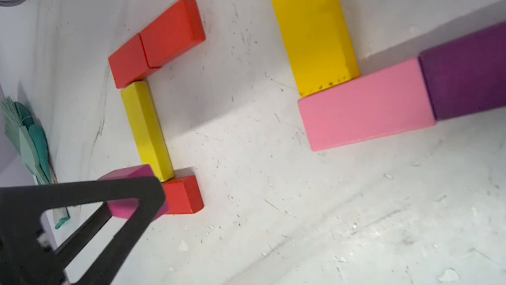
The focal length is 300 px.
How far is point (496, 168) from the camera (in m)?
0.131
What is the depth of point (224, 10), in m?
0.208
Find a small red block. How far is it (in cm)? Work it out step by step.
Location: (129, 66)
Edges: (121, 47), (137, 80)
Size in the image = sqrt((137 - 121)^2 + (80 - 47)^2) = 37 px
Real size ≈ 3.2 cm
Depth = focal length * real size / size in the image = 300 * 3.2 / 37 = 25.9 cm
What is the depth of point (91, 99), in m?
0.374
